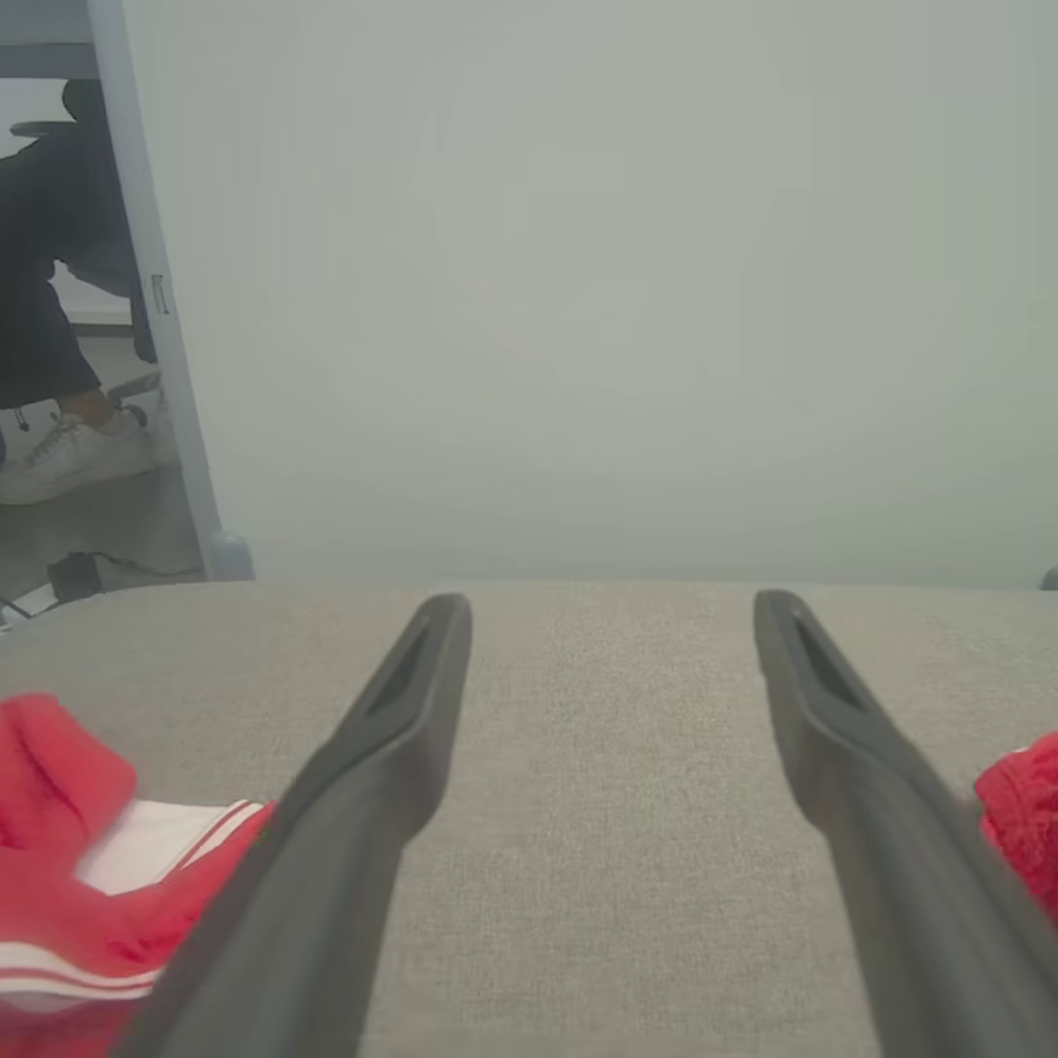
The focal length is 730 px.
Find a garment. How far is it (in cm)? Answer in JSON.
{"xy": [18, 215], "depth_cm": 122.0}
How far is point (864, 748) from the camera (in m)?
0.075
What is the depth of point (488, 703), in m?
0.357
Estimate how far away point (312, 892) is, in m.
0.061
